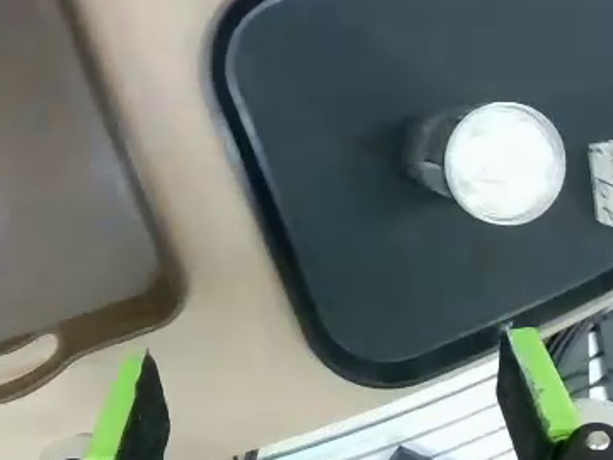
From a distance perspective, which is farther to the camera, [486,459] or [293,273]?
[486,459]

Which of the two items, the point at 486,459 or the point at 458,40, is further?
the point at 486,459

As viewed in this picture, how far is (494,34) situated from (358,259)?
0.16m

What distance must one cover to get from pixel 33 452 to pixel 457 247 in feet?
1.08

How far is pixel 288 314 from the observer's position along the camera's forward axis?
15.15 inches

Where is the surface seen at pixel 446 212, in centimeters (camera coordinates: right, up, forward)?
(8.7, 1.1, 37.4)

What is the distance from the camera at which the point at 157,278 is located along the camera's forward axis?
0.37 m

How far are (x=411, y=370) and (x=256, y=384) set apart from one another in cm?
10.1

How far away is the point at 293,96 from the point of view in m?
0.35

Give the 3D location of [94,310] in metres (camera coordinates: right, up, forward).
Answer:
(-0.135, -0.053, 0.375)

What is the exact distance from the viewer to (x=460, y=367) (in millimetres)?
395

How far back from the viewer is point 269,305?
0.38 m

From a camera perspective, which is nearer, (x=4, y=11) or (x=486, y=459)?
(x=4, y=11)

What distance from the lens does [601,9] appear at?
0.35m

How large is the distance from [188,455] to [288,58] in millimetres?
273

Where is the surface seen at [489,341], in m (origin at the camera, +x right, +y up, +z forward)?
(0.122, -0.075, 0.393)

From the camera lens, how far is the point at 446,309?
1.269ft

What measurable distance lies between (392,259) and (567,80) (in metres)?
0.16

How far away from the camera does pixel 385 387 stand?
15.21 inches

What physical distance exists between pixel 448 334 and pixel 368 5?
21.3 centimetres

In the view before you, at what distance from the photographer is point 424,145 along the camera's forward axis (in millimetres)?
323
